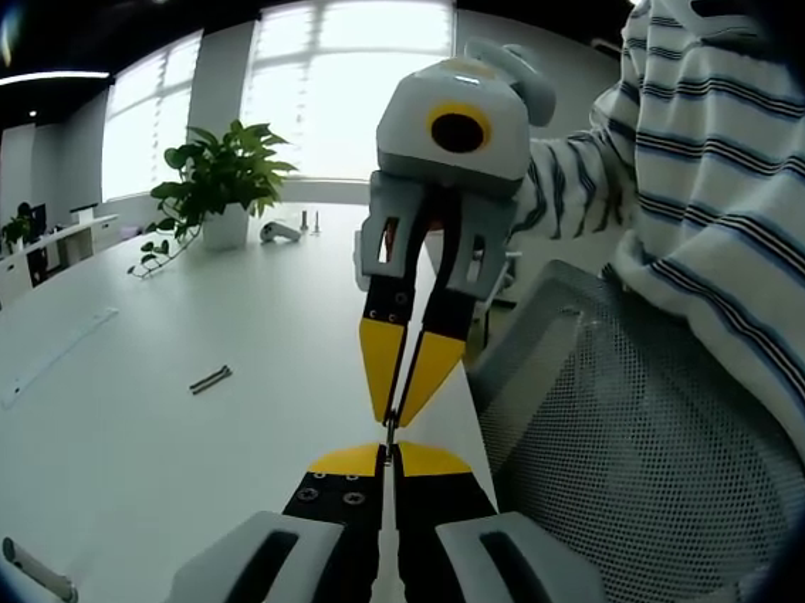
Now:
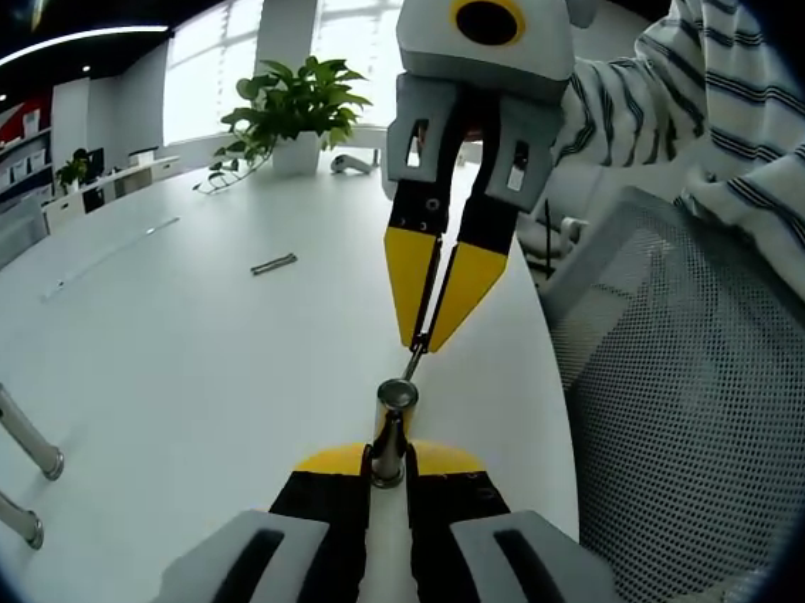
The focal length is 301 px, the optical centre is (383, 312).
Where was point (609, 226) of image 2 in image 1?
[533, 300]
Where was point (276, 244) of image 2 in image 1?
[212, 345]
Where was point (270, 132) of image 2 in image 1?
[197, 208]
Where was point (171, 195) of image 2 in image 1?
[108, 277]
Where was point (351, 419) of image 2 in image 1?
hidden
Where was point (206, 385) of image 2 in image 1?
[176, 514]
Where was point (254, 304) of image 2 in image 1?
[200, 425]
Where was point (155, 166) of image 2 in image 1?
[95, 226]
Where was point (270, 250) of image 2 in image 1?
[207, 353]
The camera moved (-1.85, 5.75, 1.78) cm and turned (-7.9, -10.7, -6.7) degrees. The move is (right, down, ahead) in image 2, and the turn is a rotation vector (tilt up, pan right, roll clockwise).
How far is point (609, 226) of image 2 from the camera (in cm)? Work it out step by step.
Same point in image 1: (533, 300)
Lens distortion: too large to triangulate
Estimated depth ≈ 22.5 cm
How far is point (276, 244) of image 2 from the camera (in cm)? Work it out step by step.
Same point in image 1: (212, 345)
Lens distortion: too large to triangulate
Estimated depth ≈ 33.9 cm
